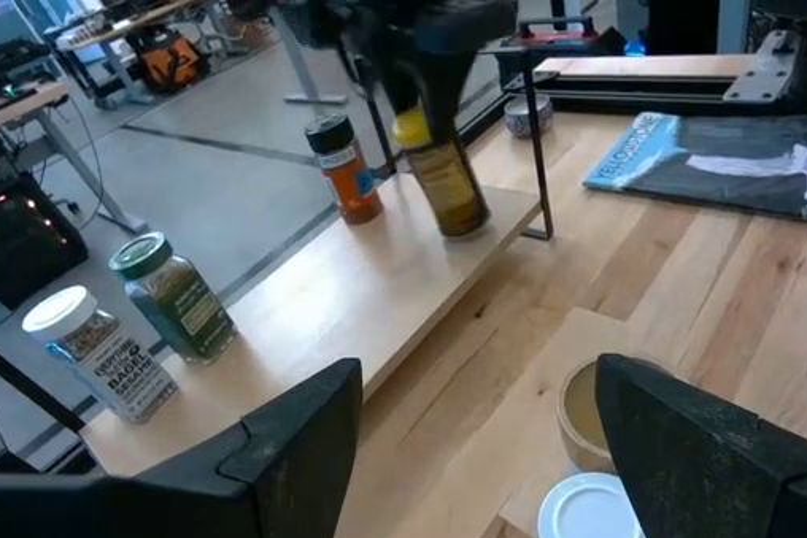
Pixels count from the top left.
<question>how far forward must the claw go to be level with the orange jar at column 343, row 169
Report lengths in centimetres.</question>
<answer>about 41.3 cm</answer>
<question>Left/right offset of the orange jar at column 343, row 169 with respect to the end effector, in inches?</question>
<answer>3.6 in to the left</answer>
